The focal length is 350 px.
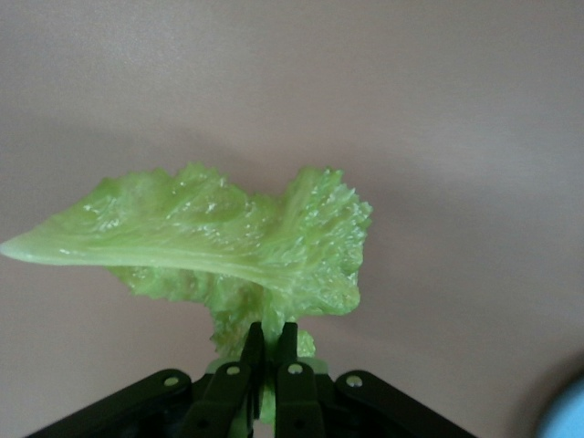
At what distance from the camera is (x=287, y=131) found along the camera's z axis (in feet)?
0.840

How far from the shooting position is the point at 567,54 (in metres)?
0.254

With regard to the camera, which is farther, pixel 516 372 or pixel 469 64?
pixel 516 372

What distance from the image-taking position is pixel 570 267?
30.8cm

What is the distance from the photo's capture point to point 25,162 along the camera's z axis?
0.248 metres

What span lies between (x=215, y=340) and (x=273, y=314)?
0.029 metres

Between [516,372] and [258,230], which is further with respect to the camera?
[516,372]

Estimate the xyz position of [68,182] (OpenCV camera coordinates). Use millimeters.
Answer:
(-164, -30, 255)

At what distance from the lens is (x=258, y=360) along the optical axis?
0.130 m

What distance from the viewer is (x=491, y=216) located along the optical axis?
0.288 metres

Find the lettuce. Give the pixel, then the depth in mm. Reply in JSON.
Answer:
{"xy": [228, 242], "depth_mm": 138}

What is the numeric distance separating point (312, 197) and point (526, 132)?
218mm

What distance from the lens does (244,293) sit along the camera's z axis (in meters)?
0.147

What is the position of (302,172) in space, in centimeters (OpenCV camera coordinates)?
(0.3, -2.1, 15.0)

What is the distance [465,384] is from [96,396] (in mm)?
344

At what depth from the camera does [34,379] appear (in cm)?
30.2

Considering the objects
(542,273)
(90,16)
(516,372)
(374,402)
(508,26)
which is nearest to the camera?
(374,402)
